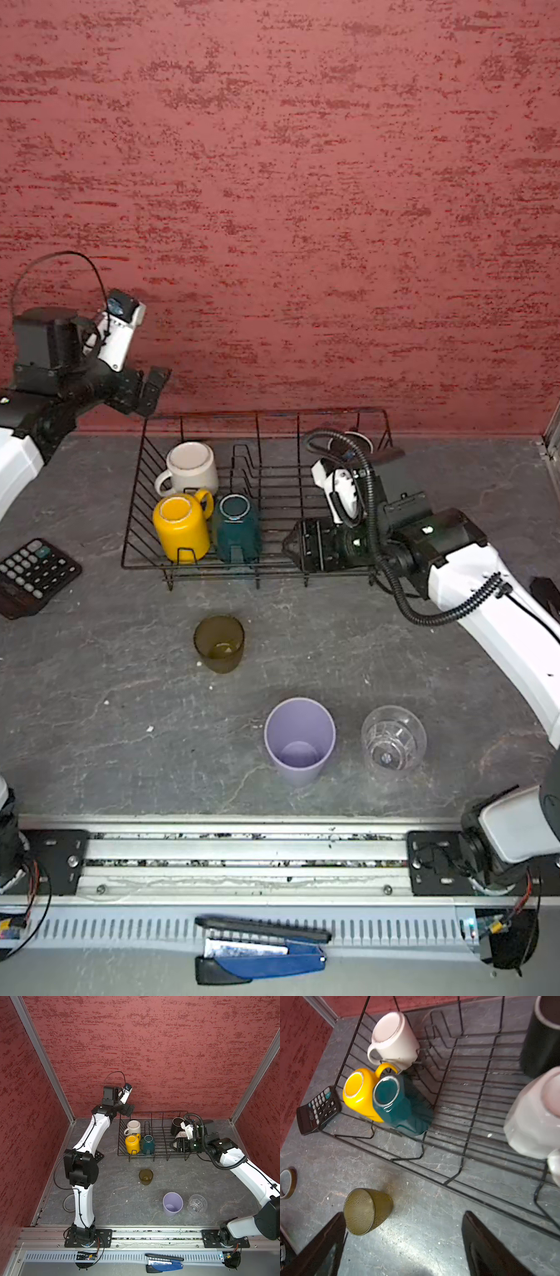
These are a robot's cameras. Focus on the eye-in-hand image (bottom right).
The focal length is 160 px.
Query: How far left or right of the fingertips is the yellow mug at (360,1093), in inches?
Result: Left: 2.8 inches.
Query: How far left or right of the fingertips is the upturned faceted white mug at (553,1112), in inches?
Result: Right: 5.5 inches.
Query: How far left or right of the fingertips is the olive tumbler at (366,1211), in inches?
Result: Left: 2.3 inches.
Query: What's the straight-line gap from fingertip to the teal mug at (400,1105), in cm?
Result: 16.3 centimetres.
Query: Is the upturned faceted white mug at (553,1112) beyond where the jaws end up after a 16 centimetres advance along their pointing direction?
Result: No.
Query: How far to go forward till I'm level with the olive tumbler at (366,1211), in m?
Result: 0.125 metres.
